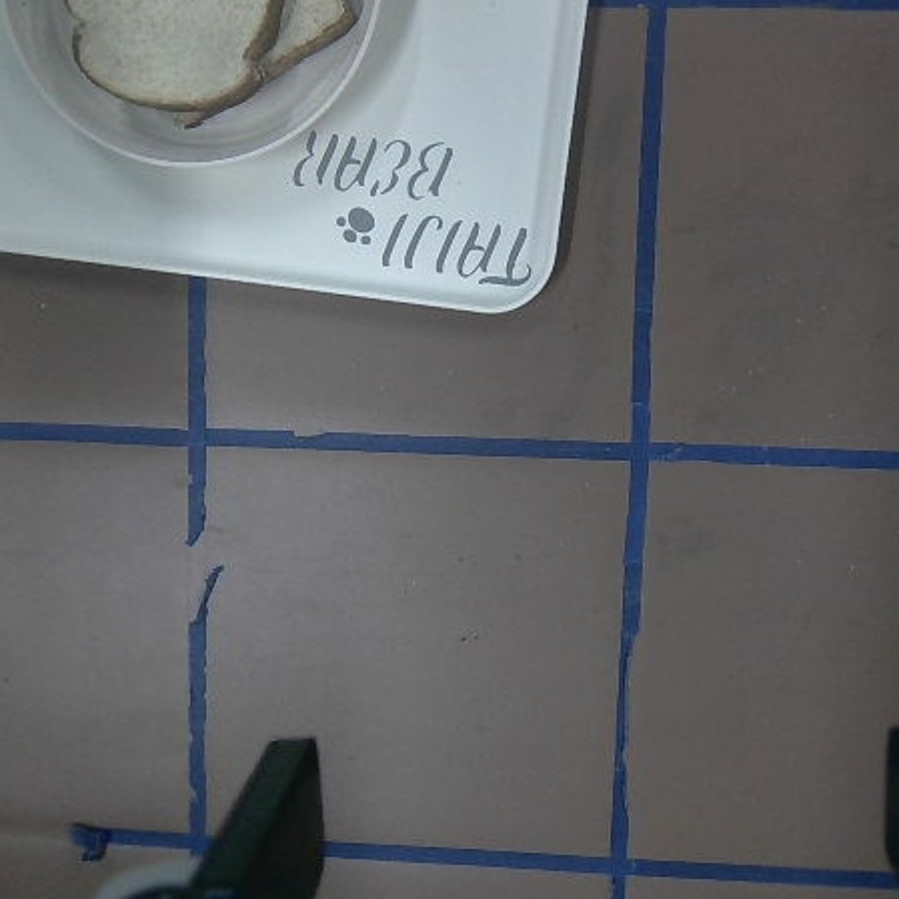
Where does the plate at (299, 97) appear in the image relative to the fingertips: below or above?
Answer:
above
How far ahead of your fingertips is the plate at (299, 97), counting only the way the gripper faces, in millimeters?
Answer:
363 millimetres
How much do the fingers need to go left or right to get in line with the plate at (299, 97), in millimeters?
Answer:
136 millimetres to the left
